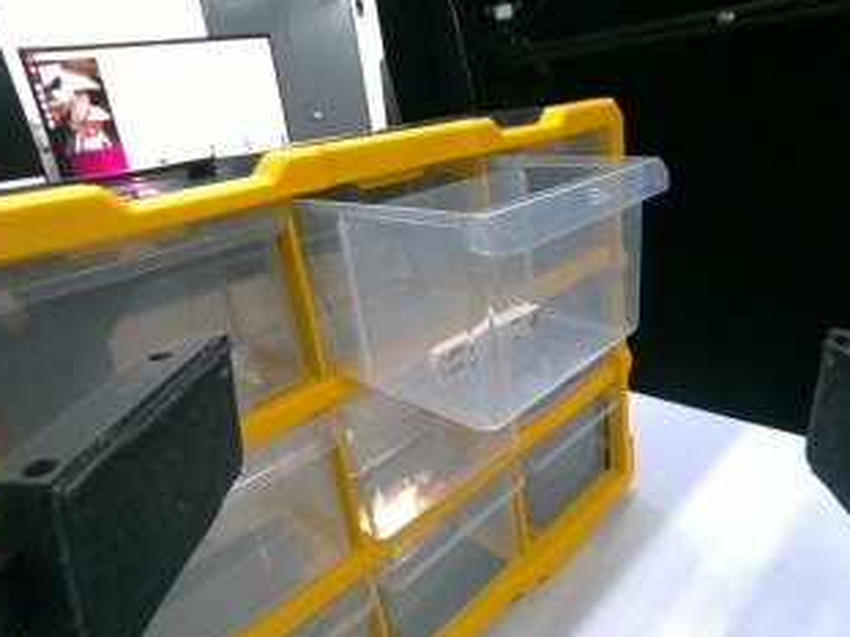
### With the gripper opened to 13 cm, will the monitor at pixel [148, 105] fit between the fingers? True or false?
false

### What's the distance from my viewpoint to the yellow organizer (cm)?
I'd estimate 18.0 cm.

### What's the straight distance from the monitor at pixel [148, 105] over to the yellow organizer at pixel [39, 282] (cm)?
My estimate is 158.1 cm.

